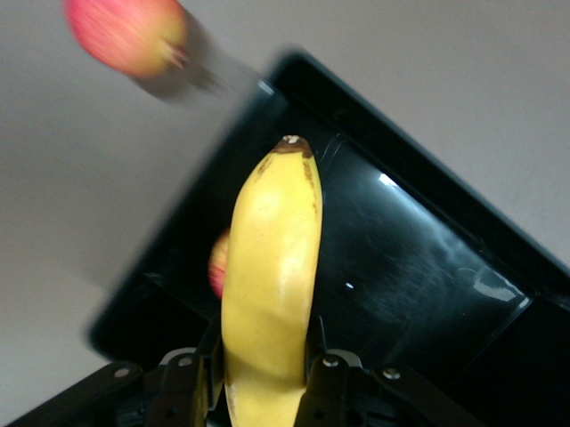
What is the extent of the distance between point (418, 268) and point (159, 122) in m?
0.269

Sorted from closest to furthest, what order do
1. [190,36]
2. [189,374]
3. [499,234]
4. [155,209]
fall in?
[189,374] → [499,234] → [190,36] → [155,209]

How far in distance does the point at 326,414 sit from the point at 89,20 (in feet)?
0.877

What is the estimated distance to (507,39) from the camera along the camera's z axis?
0.281 metres

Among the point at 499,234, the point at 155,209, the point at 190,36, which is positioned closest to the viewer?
the point at 499,234

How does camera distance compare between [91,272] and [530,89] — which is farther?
[91,272]

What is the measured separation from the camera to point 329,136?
0.983ft

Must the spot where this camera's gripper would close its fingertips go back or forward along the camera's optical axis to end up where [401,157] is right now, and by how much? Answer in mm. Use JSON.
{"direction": "forward", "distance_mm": 81}

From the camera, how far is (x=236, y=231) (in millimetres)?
142

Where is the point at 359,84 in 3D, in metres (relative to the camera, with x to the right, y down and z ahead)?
(0.061, -0.112, 0.291)

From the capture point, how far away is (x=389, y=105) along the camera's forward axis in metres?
0.294

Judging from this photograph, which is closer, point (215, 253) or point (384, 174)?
point (215, 253)

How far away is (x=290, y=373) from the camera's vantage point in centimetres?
14.0

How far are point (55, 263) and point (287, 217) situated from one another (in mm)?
300

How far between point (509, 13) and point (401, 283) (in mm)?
243

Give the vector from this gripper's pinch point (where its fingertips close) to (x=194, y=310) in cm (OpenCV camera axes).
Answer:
(-8.0, 2.9, 17.0)

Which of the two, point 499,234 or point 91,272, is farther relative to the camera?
point 91,272

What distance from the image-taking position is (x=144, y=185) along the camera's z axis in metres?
0.313

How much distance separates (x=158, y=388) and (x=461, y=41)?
323 millimetres

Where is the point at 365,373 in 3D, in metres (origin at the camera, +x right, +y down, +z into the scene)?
(0.027, 0.055, 0.121)

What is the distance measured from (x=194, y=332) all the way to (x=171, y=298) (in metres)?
0.039

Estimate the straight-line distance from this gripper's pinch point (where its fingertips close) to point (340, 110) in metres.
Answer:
0.165

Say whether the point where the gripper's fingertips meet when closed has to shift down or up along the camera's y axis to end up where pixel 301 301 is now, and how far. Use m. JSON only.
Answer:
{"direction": "up", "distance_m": 0.029}

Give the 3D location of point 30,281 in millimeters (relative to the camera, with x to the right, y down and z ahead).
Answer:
(-251, 63, 334)

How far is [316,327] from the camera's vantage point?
0.149m

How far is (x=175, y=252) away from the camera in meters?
0.322

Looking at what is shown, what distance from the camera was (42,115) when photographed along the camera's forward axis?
0.302 meters
